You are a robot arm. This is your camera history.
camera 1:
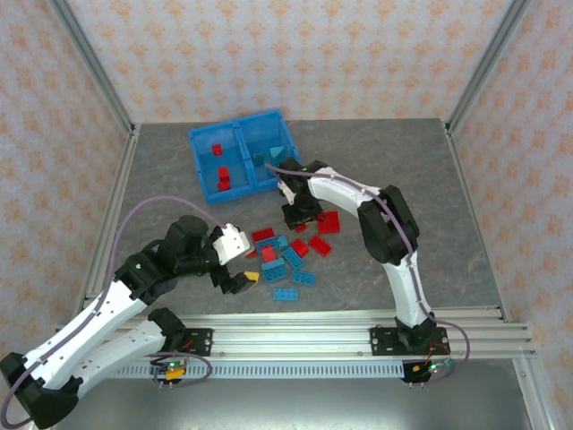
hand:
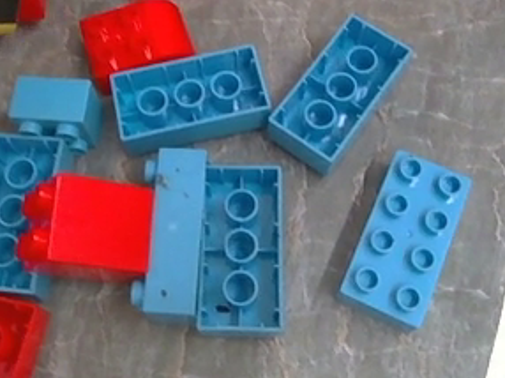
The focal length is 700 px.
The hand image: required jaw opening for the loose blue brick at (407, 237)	1.2 in
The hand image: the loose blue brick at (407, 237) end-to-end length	2.5 in
